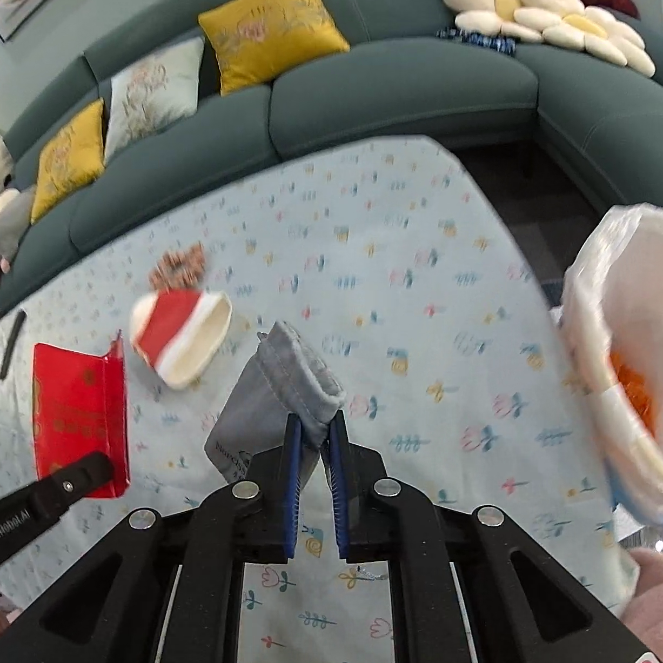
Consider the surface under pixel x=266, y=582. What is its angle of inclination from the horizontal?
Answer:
0 deg
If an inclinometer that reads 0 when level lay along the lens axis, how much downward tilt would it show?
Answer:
57 deg
